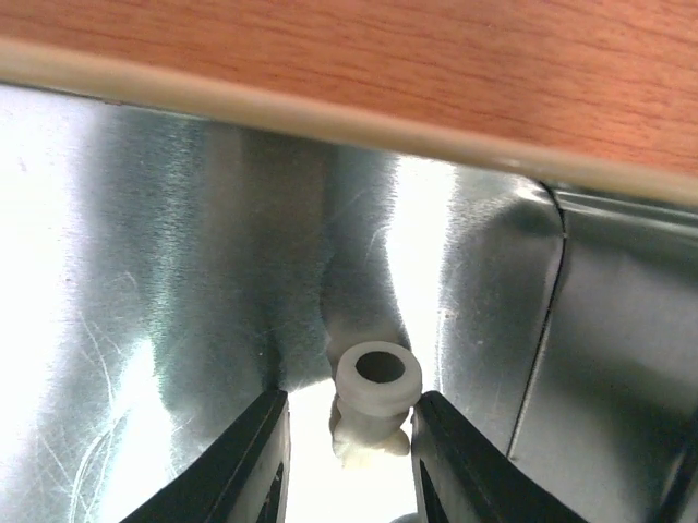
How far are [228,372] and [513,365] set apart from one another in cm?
6.8

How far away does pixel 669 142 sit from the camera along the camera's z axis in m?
0.100

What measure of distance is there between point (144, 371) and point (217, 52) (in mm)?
65

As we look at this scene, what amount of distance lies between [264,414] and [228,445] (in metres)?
0.013

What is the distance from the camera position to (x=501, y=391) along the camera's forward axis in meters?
0.107

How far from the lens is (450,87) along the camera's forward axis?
0.088 m

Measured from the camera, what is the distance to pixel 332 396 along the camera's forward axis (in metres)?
0.098

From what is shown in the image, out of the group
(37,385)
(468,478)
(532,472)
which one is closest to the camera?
(468,478)

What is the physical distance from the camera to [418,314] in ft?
0.317

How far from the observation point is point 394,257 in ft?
0.302

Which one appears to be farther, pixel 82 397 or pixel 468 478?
pixel 82 397

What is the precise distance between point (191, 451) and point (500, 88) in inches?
4.12

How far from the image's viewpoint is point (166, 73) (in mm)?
76

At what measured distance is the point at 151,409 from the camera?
0.092 meters

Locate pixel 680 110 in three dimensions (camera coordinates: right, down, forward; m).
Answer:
(0.078, -0.035, 0.098)

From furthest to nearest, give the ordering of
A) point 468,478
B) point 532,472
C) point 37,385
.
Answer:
1. point 532,472
2. point 37,385
3. point 468,478

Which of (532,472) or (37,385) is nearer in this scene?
(37,385)

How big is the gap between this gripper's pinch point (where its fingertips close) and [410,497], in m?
0.034

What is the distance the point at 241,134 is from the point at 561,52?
6.9 centimetres

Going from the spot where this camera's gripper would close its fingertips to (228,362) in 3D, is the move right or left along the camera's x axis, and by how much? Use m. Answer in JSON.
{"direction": "left", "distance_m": 0.027}

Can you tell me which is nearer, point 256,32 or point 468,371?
point 256,32

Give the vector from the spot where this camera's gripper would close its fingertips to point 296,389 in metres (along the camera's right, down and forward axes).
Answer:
(-0.012, -0.006, 0.001)

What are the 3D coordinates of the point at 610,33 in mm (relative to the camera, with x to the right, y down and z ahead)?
(57, -49, 90)

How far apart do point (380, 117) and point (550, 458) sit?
0.340 ft

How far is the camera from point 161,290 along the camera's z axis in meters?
0.085

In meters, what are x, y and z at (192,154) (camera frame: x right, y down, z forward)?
(-0.029, -0.020, 0.079)

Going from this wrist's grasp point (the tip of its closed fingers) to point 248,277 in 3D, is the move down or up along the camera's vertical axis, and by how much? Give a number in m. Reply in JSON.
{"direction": "up", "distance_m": 0.032}
